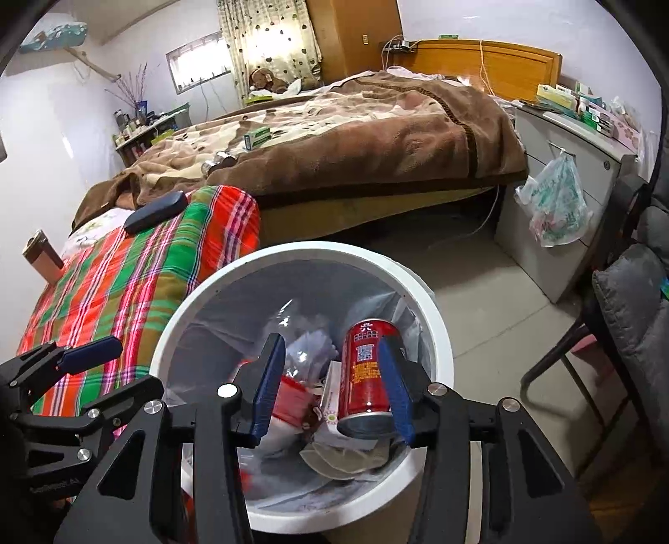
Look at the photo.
1. Estimate how far from the lens the spot at <373, 127> is.
60.4 centimetres.
2. Estimate how far from the lens the spot at <255, 90> is.
193.3 centimetres.
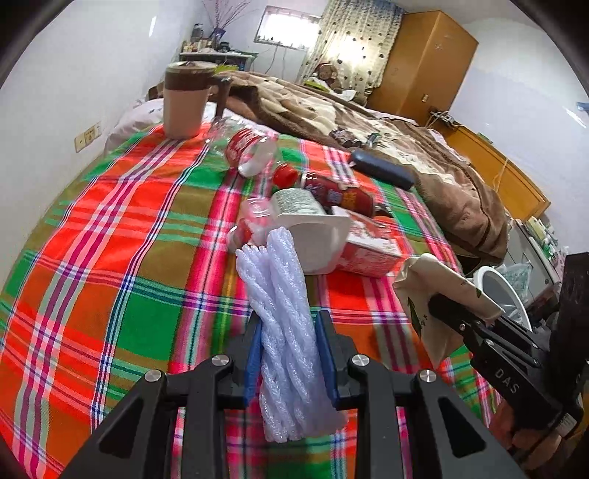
3. Estimate how far from the lens the spot at <419, 156> is.
103.3 centimetres.
4. Estimate how far from the lens the spot at <395, 214> is.
31.8 centimetres.
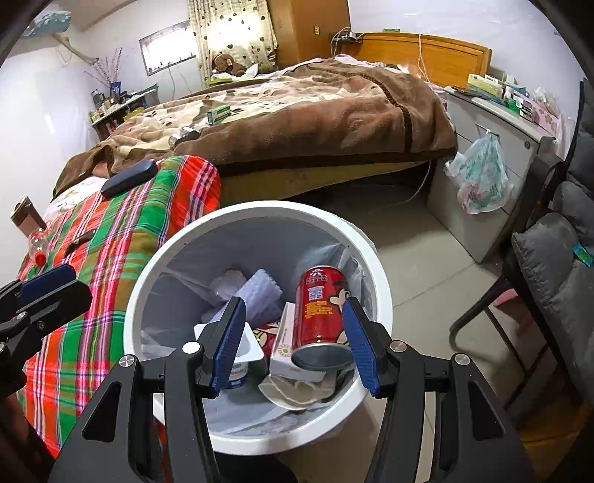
5. Estimate how far from the lens the spot at <182, 191> is.
38.3 centimetres.
6. Estimate how far from the lens the spot at <180, 64> is.
170.1 centimetres.
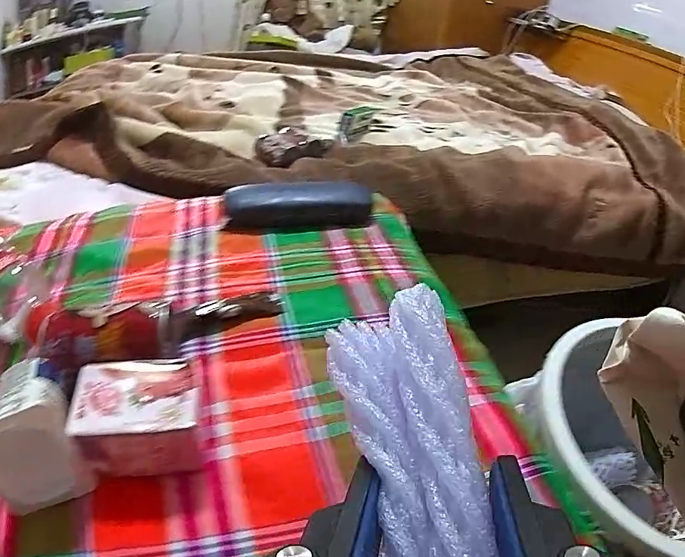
7. Estimate how far from the lens the spot at <653, 56> is.
126.4 centimetres.
8. Estimate how far from the lens the spot at <84, 289> is.
34.2 centimetres.
